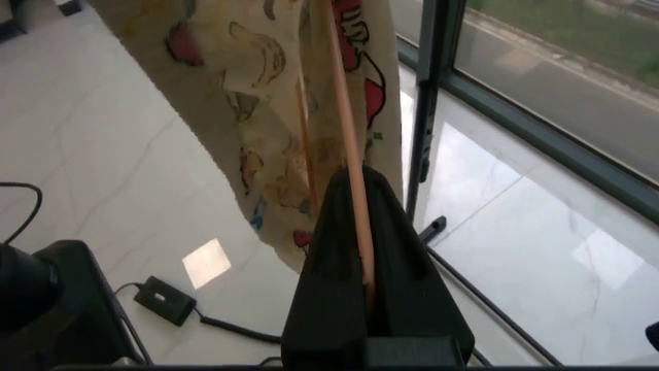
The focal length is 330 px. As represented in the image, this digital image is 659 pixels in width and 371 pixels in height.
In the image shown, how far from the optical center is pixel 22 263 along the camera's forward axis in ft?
1.205

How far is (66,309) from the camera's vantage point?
1.258ft

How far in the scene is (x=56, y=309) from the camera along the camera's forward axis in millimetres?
383

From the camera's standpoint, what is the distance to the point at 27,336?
36.7 cm

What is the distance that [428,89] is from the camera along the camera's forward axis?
1.634 feet

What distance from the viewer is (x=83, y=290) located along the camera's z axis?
1.309 ft

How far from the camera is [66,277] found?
1.333 ft

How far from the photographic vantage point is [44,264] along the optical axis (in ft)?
1.310
